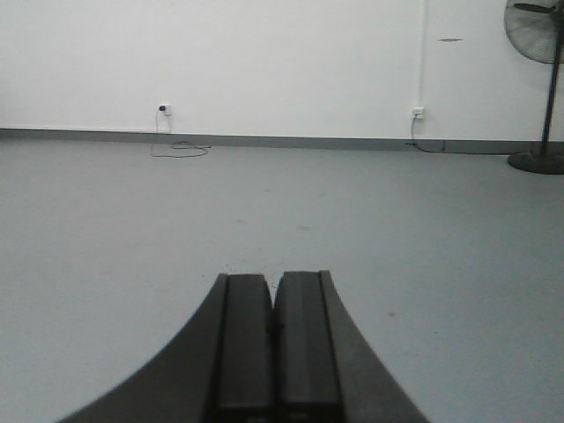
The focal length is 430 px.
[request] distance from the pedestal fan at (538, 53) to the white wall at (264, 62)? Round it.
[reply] Approximately 1.8 m
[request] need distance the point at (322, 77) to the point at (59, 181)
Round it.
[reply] Approximately 2.0 m
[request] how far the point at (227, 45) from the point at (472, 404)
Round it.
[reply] Approximately 2.9 m
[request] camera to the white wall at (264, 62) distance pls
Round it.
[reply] Approximately 3.3 m
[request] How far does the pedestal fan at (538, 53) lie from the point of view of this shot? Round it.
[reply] Approximately 2.8 m
